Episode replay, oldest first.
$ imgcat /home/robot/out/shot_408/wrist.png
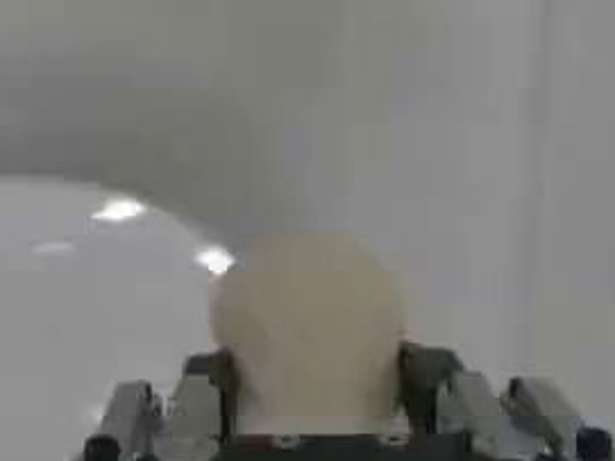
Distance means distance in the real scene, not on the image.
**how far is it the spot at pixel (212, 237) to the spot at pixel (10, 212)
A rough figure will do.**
about 10 centimeters

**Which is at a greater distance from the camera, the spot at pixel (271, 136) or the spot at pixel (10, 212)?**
the spot at pixel (271, 136)

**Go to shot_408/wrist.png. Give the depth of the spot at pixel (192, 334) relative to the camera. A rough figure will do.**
about 38 centimeters

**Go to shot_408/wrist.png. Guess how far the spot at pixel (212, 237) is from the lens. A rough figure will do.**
about 39 centimeters

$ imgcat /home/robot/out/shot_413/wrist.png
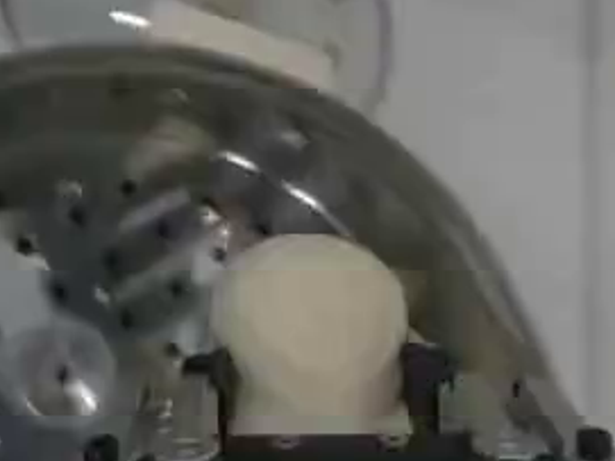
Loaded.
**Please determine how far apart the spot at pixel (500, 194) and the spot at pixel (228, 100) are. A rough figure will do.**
about 33 centimeters

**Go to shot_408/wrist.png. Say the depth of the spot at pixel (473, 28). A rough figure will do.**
about 48 centimeters

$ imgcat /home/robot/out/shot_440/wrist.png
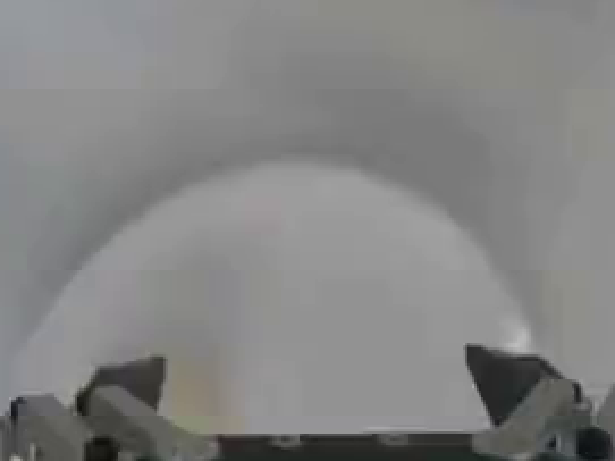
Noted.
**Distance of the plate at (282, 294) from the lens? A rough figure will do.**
about 41 centimeters

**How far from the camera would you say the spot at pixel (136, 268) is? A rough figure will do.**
about 37 centimeters

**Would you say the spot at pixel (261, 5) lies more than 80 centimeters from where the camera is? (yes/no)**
no

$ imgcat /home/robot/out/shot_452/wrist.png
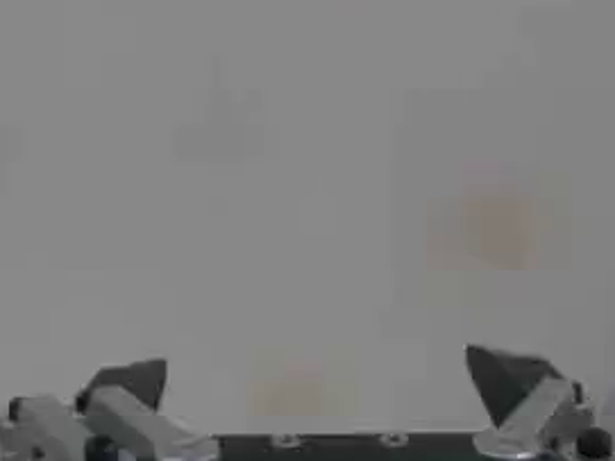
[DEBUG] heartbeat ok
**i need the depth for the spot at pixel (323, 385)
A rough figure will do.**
about 66 centimeters

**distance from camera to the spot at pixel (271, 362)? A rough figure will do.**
about 66 centimeters

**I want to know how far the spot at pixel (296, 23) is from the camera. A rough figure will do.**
about 62 centimeters

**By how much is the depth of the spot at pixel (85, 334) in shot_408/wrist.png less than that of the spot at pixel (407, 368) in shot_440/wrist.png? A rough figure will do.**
8 centimeters

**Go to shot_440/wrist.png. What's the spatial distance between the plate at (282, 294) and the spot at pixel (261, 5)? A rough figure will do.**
about 16 centimeters

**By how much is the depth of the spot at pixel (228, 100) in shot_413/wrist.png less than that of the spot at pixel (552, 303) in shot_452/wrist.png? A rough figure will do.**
35 centimeters

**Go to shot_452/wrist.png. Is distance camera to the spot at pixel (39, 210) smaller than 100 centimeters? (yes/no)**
yes

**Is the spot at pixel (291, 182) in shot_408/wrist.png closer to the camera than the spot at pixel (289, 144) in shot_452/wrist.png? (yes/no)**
yes

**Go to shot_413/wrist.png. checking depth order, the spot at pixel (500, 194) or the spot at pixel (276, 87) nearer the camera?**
the spot at pixel (276, 87)

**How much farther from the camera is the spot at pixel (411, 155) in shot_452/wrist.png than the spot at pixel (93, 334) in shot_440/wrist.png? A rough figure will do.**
26 centimeters

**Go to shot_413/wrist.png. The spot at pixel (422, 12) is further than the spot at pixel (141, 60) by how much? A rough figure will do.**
about 33 centimeters

